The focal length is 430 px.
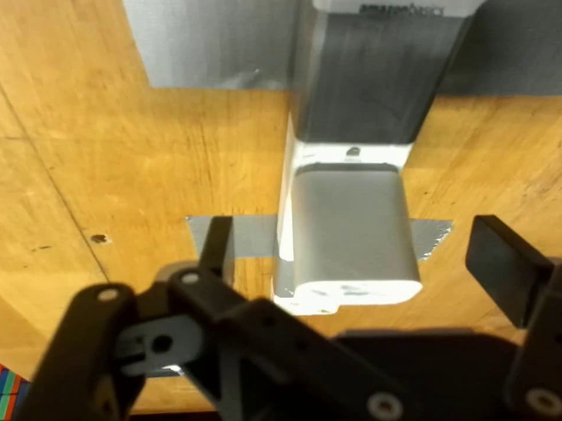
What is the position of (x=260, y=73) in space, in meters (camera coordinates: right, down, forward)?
(-0.007, -0.050, 0.157)

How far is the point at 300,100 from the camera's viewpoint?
5.38 inches

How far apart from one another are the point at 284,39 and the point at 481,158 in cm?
11.4

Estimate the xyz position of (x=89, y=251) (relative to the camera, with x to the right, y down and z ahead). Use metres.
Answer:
(-0.113, 0.024, 0.255)

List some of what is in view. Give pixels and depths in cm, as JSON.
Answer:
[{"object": "tape", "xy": [213, 41], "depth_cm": 14.6}, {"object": "adapter", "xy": [354, 224], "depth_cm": 15.6}]

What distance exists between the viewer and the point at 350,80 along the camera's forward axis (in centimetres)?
12.8

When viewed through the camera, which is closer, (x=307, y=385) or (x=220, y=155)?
(x=307, y=385)

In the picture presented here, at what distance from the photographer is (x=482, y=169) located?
209 mm

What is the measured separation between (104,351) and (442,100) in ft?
0.496

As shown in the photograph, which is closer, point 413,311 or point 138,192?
point 138,192

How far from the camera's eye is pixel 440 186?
219 millimetres

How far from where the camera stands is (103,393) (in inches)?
3.17

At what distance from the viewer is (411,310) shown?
0.354 meters

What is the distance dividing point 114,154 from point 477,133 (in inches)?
6.29

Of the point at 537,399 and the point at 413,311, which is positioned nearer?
the point at 537,399

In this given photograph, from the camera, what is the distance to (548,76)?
0.164 meters

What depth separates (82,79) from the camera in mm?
157

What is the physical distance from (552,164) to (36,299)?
33.0cm
